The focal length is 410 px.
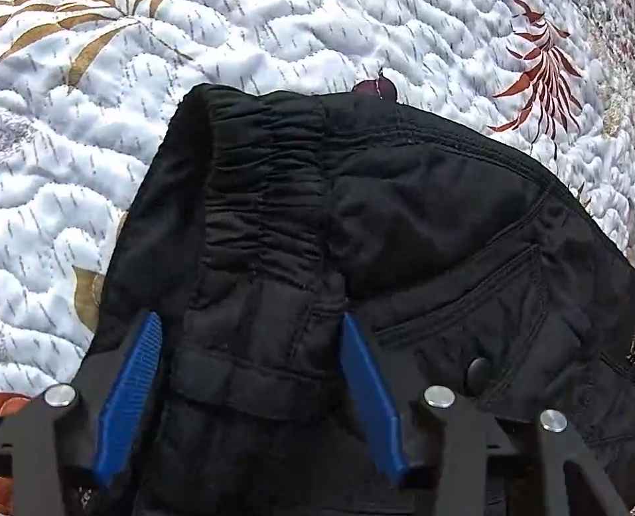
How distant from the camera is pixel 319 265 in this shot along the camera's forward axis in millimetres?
126

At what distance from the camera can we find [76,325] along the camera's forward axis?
0.123 meters

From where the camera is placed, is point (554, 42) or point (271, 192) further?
point (554, 42)

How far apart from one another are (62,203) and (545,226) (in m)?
0.218

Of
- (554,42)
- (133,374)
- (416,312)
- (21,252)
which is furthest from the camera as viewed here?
(554,42)

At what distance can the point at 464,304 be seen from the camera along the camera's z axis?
15.5cm

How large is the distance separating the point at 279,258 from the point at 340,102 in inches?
2.42

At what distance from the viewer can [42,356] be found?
11.9cm

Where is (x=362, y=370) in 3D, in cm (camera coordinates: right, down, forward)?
(1.1, 2.7, 9.4)

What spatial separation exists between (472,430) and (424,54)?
16.4cm

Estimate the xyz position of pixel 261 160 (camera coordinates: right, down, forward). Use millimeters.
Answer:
(-17, -30, 123)

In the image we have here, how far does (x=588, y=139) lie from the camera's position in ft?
0.794

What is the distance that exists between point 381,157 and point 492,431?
0.100m

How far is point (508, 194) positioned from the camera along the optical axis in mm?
172

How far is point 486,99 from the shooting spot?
191 mm

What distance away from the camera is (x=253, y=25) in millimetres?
140

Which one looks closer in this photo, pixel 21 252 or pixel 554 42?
pixel 21 252

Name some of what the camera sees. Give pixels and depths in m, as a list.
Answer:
- waistband (268, 168): 0.124 m
- floral quilt (48, 48): 0.106 m
